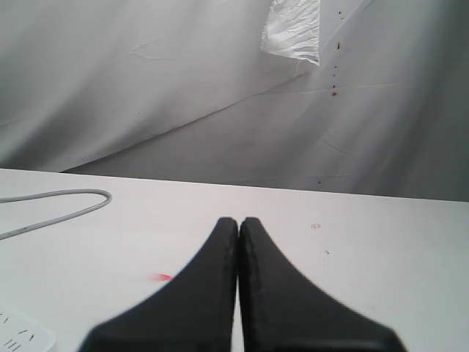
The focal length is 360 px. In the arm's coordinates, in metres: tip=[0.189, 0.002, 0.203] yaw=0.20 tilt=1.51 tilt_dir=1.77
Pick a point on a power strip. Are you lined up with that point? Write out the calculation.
Power strip: pixel (22, 335)
Where the gripper would land, going straight down: below the picture
Gap right in the picture ~ -0.196 m
Gap up in the picture ~ 0.149 m
Picture right, in the arm's axes = (cos(yaw), sin(yaw)) = (cos(0.20), sin(0.20)) = (0.980, 0.199)
Picture up, in the arm's axes = (-sin(yaw), cos(yaw)) = (-0.199, 0.980)
Move = gap right * picture right + gap up * picture up = -0.196 * (0.980, 0.199) + 0.149 * (-0.199, 0.980) = (-0.222, 0.107) m
Target = tip + move = (0.189, 0.002) + (-0.222, 0.107) = (-0.033, 0.109) m
Distance to move = sqrt((-0.222)**2 + 0.107**2) = 0.246 m
Lined up (within 0.02 m)? 0.246 >= 0.02, so no
